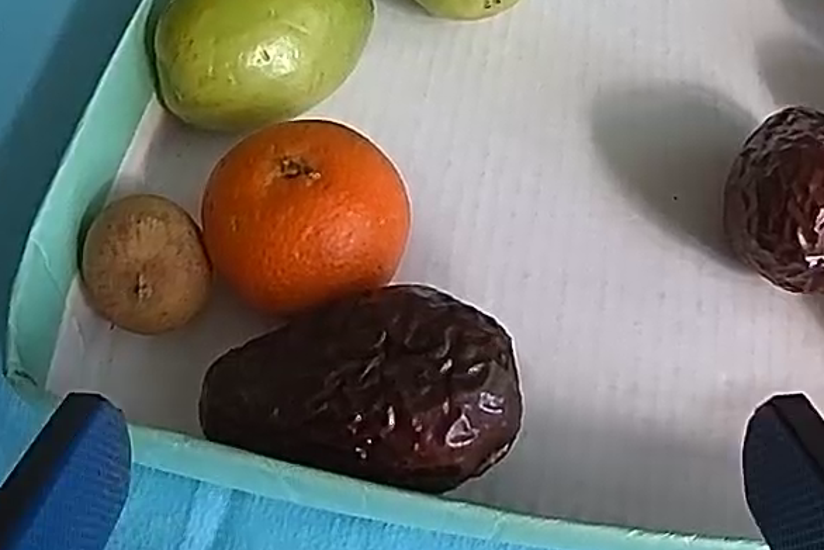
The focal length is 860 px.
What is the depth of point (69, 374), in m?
0.154
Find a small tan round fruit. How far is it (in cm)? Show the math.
Location: (144, 262)
Edges: (119, 196), (162, 333)
Size in the image = √((162 − 119)² + (333 − 196)²) = 144 px
Physical size ≈ 2.7 cm
Distance from the camera = focal length × physical size / size in the image = 860 × 2.7 / 144 = 16.1 cm
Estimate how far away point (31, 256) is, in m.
0.144
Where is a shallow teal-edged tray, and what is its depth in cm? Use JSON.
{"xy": [623, 2], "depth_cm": 22.4}
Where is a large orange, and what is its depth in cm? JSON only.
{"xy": [304, 215], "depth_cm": 15.0}
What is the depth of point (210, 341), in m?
0.166
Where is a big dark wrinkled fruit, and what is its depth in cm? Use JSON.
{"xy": [363, 387], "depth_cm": 13.3}
